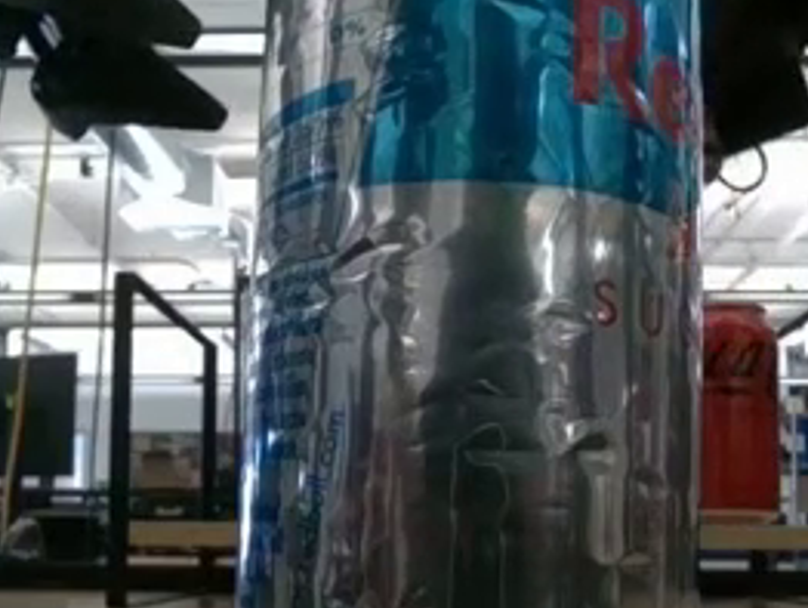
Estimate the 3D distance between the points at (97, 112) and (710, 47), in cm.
28.1
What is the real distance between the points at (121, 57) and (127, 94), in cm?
1.9
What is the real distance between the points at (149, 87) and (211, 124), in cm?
3.4
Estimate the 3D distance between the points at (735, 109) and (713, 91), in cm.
1.2
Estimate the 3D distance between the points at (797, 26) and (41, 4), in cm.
27.1
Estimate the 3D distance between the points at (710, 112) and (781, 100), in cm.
2.4
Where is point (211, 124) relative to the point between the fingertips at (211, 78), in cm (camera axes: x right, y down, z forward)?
-0.7, 1.0, 3.1
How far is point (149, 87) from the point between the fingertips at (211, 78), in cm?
5.0
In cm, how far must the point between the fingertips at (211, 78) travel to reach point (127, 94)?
5.7
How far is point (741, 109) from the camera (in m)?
0.357
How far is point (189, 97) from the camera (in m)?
0.452
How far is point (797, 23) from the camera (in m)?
0.334
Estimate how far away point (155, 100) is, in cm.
45.3
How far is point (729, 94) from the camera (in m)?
0.355
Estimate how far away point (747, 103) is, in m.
0.356
